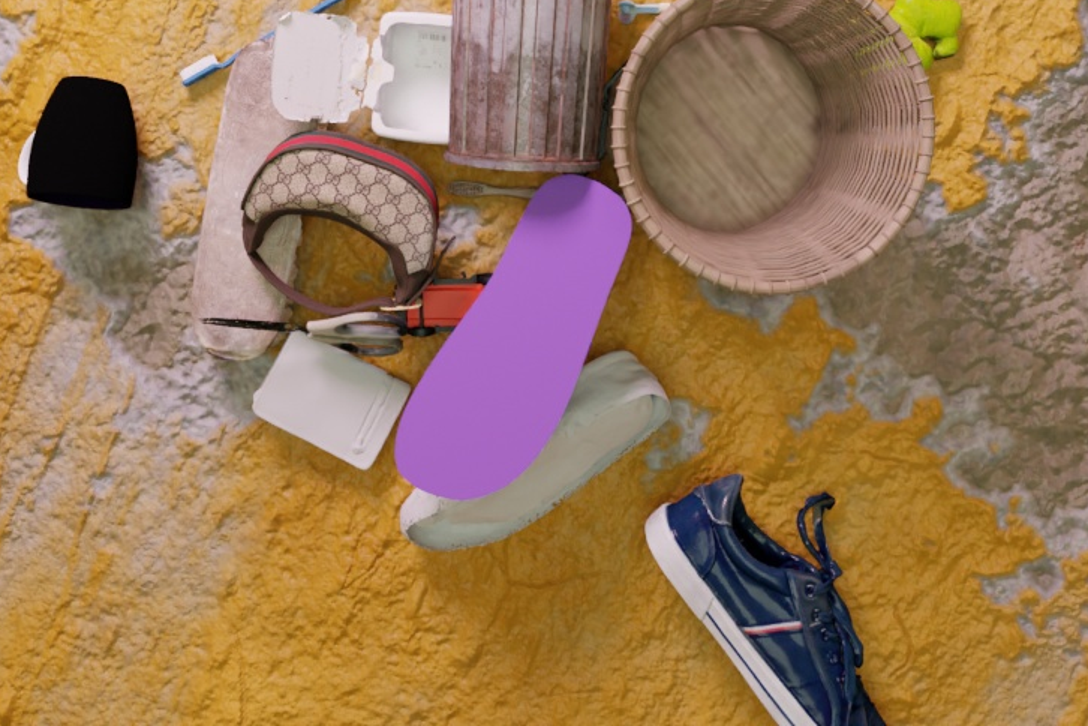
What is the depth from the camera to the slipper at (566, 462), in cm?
113.2
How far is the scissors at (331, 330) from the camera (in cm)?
111.7
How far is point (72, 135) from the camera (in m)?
1.098
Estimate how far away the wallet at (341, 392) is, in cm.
115.6
